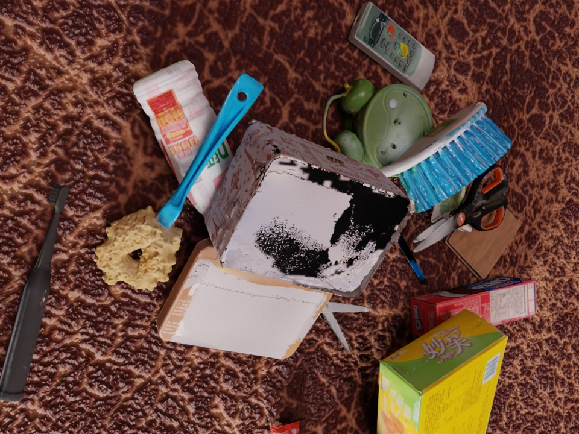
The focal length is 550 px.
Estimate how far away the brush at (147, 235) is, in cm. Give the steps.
Edges: (244, 73), (135, 288)
Real size across the line of sight ≈ 24.0 cm
Apparent size = √((244 - 135)² + (288 - 73)²) = 241 px
Depth = focal length · real size / apparent size = 550 · 24.0 / 241 = 54.8 cm
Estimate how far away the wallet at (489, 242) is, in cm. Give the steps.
Edges: (462, 261), (514, 215)
Real size across the line of sight ≈ 10.6 cm
Apparent size = √((514 - 462)² + (261 - 215)²) = 69 px
Depth = focal length · real size / apparent size = 550 · 10.6 / 69 = 84.5 cm
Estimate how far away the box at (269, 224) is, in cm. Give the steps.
Edges: (336, 153), (245, 353)
Real size across the line of sight ≈ 23.4 cm
Apparent size = √((336 - 245)² + (353 - 153)²) = 220 px
Depth = focal length · real size / apparent size = 550 · 23.4 / 220 = 58.5 cm
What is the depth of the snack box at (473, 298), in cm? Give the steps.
Edges: (411, 318), (535, 294)
Real size across the line of sight ≈ 18.7 cm
Apparent size = √((535 - 411)² + (318 - 294)²) = 126 px
Depth = focal length · real size / apparent size = 550 · 18.7 / 126 = 81.6 cm
